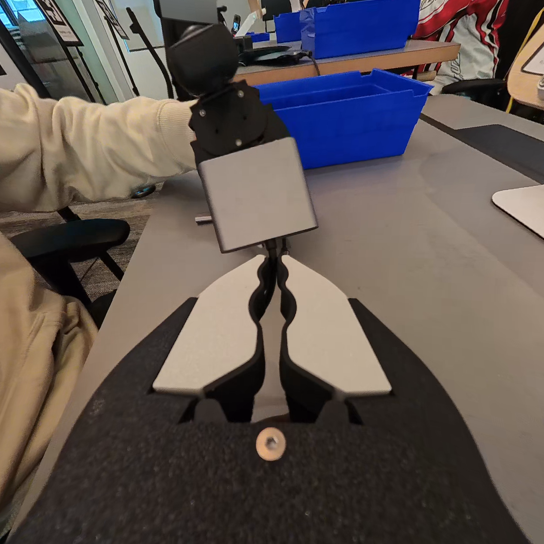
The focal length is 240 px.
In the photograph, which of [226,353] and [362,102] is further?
[362,102]

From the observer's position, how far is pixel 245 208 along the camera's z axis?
13.8 centimetres

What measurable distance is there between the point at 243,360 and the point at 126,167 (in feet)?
1.328

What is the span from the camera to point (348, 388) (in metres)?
0.063

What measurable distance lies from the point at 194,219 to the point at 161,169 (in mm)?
86

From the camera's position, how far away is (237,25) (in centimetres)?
124.5

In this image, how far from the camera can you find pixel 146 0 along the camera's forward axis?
3539mm

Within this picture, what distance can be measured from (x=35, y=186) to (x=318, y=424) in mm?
498

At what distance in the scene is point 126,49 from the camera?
3.823m

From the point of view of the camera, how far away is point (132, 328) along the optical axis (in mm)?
239

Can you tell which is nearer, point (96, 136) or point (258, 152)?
point (258, 152)

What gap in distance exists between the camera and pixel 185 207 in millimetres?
396

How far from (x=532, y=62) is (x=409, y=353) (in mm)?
384

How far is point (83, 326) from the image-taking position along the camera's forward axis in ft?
1.294

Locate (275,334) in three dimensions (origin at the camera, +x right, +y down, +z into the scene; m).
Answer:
(0.003, 0.058, 0.220)

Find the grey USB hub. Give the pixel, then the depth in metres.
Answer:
(255, 194), 0.138 metres

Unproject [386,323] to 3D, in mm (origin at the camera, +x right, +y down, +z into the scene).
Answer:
(104, 47, 217)

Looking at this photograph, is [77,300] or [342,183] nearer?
[342,183]
